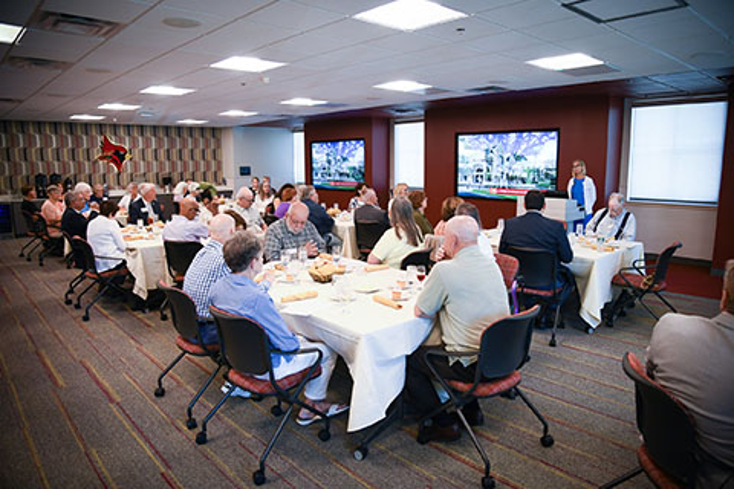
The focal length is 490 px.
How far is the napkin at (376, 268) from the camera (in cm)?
418.8
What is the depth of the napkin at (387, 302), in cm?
322.6
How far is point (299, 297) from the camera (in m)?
3.357
